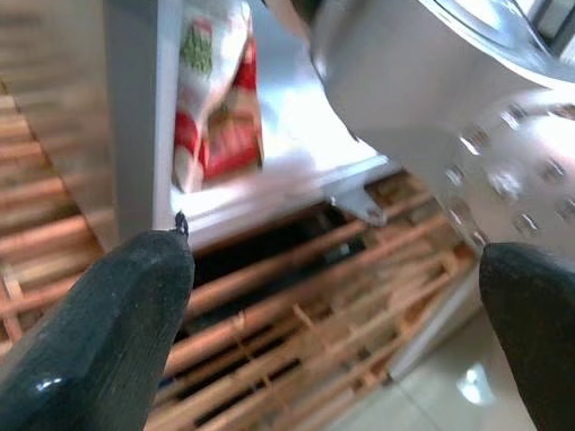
What's the range from the camera to the spot at (9, 263)? (in cm) Format: JSON
Answer:
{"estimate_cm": 29.3}
What depth does the camera see the spot at (124, 19) at? (in cm) Format: JSON
Answer:
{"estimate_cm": 17.4}
what depth is the spot at (460, 2) at
(in cm) Format: JSON
Answer:
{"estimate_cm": 12.7}
For this image, determine the depth of the spot at (493, 256). (in cm) Format: JSON
Answer:
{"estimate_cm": 9.5}
the depth at the spot at (376, 235)? (in cm) Format: JSON
Answer:
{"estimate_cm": 40.4}
What distance separates the spot at (303, 143) from the camera? (in cm) Format: JSON
Answer:
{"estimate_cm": 37.4}
How far is the spot at (20, 243) from me, looking through this camera? (in cm) Format: JSON
Answer:
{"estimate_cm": 29.3}
